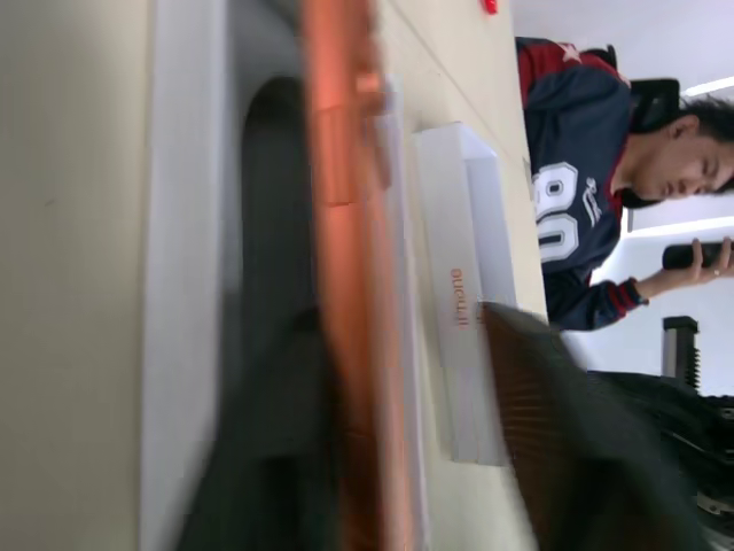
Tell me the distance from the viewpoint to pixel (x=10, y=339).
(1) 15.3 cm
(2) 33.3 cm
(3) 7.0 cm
(3) 7.0 cm

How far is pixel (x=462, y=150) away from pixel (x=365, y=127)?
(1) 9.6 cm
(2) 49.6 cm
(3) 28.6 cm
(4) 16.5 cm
(4) 16.5 cm

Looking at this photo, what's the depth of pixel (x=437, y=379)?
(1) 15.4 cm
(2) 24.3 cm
(2) 24.3 cm

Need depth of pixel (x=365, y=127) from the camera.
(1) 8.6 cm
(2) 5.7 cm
(1) 8.6 cm

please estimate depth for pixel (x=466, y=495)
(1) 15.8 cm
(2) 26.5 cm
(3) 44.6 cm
(2) 26.5 cm

